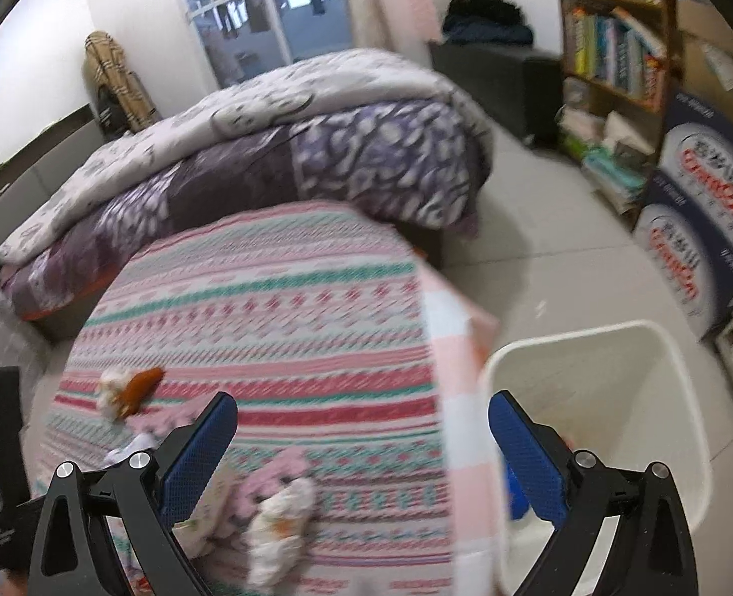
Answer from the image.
Of the surface at (x=559, y=255) and the surface at (x=362, y=123), the lower depth value goes to the surface at (x=362, y=123).
Taking depth into account, the surface at (x=127, y=391) and the surface at (x=434, y=482) are 327 millimeters apart.
The Euclidean distance from the surface at (x=488, y=362) to the surface at (x=441, y=460) measures 88 millimeters.
In this image, the depth of the surface at (x=434, y=482) is roughly 184 millimeters.
The Euclidean distance from the surface at (x=559, y=255) to the surface at (x=362, y=123) measures 535 millimeters.
From the viewpoint of this photo, the surface at (x=127, y=391) is 261 millimeters away.
Of the surface at (x=488, y=362) and the surface at (x=441, y=460), the one sitting further away is the surface at (x=488, y=362).
From the lens, the surface at (x=467, y=138) is about 462 millimeters away.
